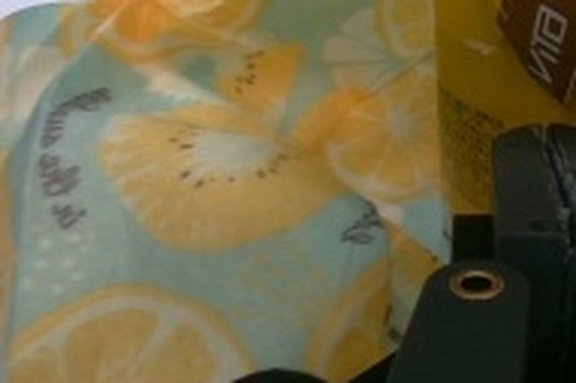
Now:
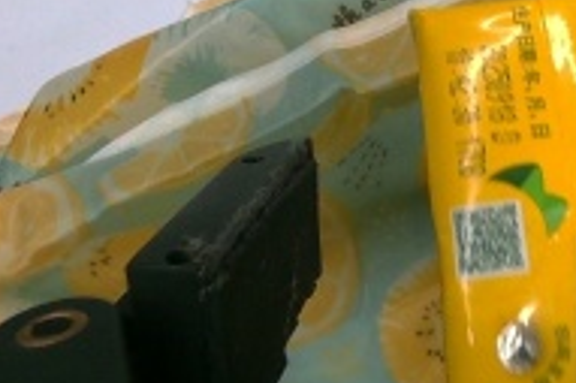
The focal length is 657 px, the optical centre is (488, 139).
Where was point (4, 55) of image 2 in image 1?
out of view
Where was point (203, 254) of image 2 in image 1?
on the gripper
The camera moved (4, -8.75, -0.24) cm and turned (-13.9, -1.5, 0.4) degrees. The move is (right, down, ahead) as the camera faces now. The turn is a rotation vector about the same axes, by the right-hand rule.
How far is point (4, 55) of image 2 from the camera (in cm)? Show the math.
In image 1: out of view, so can't triangulate
Estimated depth ≈ 21.3 cm
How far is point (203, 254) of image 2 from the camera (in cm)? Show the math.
In image 1: it moves with the camera, so can't triangulate
Estimated depth ≈ 6.7 cm
